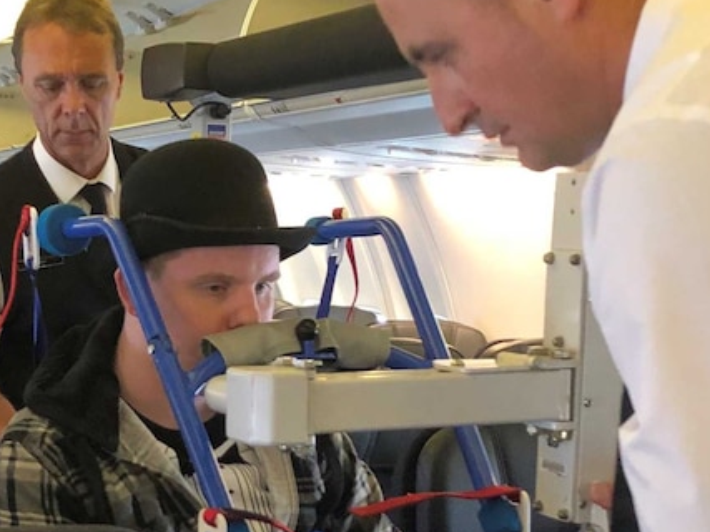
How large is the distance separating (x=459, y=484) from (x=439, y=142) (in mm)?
2494

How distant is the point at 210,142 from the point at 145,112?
4870 millimetres

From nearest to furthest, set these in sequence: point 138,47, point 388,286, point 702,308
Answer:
1. point 702,308
2. point 138,47
3. point 388,286

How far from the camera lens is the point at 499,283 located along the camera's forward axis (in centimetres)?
755

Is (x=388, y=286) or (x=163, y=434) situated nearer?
(x=163, y=434)

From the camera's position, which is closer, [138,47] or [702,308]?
[702,308]

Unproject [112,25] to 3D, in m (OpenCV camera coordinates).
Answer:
(-0.55, -0.54, 2.69)

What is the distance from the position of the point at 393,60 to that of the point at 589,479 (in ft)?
3.17

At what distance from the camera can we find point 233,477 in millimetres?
1904

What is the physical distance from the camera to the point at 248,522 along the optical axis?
5.95 feet

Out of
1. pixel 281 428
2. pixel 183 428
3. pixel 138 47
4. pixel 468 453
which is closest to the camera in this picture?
pixel 281 428

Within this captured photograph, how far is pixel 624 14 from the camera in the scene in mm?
1102

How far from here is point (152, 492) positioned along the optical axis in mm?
1880

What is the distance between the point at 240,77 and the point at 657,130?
1828 mm

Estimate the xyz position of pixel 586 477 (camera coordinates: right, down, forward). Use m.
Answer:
(0.27, 0.25, 1.44)

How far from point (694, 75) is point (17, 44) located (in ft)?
6.82

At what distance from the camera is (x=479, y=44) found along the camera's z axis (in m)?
1.12

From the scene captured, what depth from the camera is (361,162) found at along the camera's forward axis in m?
6.57

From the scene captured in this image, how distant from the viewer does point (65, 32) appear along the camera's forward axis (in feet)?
8.55

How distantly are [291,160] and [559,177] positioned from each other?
5.48 meters

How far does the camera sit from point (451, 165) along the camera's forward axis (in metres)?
6.60

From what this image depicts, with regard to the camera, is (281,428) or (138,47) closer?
(281,428)

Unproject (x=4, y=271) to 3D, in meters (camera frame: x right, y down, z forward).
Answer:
(-0.80, 0.01, 2.71)
